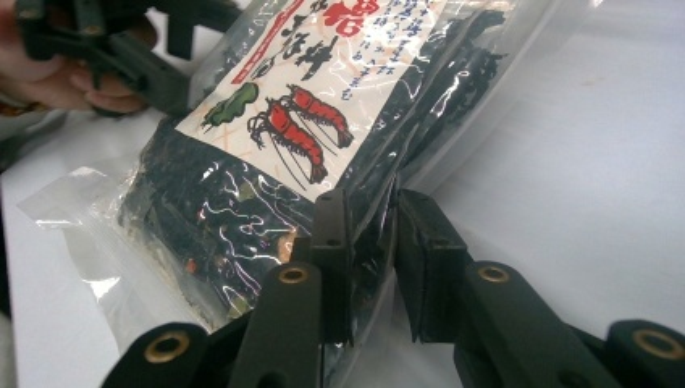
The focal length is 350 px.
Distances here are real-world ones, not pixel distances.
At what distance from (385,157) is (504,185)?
5.7 centimetres

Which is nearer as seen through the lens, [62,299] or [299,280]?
[299,280]

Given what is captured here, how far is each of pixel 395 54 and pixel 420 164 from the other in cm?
4.4

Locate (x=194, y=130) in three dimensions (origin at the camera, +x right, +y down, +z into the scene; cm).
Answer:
(-6.9, -3.0, 16.5)

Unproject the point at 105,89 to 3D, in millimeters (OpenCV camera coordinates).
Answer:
(-154, -68, 227)

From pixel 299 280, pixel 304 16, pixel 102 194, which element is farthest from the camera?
pixel 102 194

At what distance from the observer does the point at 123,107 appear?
9.85 inches

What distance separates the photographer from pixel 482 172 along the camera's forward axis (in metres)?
0.136

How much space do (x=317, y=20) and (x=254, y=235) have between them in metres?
0.110

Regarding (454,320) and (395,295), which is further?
(395,295)

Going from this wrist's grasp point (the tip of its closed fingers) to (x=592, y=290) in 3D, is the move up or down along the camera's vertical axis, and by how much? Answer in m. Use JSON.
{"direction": "down", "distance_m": 0.022}

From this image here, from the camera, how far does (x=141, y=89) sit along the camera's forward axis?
17.9cm

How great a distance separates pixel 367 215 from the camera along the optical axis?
3.70 inches

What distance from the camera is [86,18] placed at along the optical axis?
18.6 centimetres

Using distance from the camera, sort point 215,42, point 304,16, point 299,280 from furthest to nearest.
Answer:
1. point 215,42
2. point 304,16
3. point 299,280

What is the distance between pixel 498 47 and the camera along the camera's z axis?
99 mm

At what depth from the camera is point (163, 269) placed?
149 mm

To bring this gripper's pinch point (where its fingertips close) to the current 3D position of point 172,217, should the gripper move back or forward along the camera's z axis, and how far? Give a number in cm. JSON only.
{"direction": "forward", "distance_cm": 2.9}

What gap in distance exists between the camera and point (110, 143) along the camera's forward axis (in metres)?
0.251

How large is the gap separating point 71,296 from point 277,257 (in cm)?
14.2

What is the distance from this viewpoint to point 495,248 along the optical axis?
118mm

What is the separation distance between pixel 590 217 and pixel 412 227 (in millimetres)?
72

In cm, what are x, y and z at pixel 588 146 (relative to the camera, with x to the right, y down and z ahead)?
(9.0, -1.7, 12.7)

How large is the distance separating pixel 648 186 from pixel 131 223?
212mm

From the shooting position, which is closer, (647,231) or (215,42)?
(647,231)

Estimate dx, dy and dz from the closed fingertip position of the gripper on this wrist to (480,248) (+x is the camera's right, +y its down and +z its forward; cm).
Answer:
(3.8, 1.2, 0.7)

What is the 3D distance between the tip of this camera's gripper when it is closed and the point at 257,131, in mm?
59
